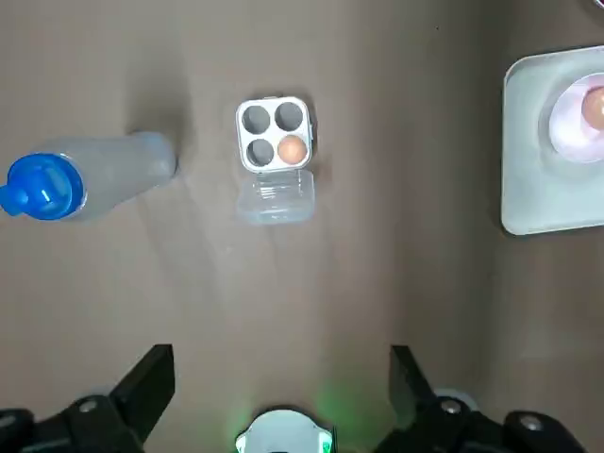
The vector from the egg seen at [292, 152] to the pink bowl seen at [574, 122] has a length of 0.422 meters.
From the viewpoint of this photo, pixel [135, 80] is 0.539 meters away.
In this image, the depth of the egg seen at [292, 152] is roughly 0.520 meters.
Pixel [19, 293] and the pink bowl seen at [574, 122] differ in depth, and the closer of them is the pink bowl seen at [574, 122].
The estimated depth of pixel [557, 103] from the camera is 0.528 meters.
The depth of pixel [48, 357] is 0.678 meters.
